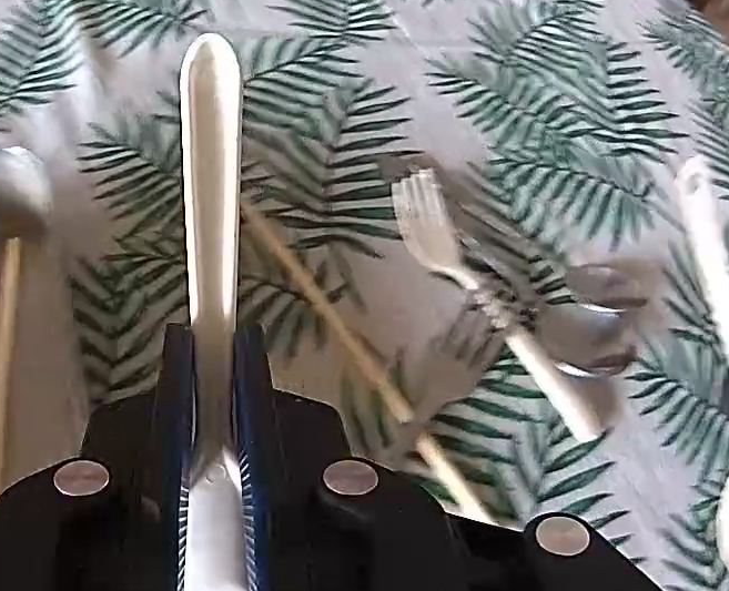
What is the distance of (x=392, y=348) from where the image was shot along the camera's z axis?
297 mm

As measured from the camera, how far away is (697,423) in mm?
307

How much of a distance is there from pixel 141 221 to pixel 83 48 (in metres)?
0.133

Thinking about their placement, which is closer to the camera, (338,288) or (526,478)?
(526,478)

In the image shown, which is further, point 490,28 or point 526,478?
point 490,28

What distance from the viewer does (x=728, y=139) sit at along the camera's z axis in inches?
16.78

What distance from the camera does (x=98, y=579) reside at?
71 millimetres

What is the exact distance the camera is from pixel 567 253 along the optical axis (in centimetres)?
34.4

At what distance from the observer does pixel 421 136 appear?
0.366m

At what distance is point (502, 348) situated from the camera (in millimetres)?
308

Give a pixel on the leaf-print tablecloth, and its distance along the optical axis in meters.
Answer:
(605,42), 0.452 meters

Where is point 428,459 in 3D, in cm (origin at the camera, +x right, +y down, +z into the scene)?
(2.8, 6.7, 27.3)

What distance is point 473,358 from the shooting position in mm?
302

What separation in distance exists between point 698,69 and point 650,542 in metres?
0.358

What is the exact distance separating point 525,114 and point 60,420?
0.996ft

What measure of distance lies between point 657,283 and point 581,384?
8.3 cm

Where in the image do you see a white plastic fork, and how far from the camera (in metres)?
[483, 297], 0.318 metres

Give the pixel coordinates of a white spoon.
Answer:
(213, 197)

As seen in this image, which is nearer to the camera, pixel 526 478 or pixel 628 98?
pixel 526 478

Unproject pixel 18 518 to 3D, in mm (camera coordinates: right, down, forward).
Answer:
(-38, 28, 69)
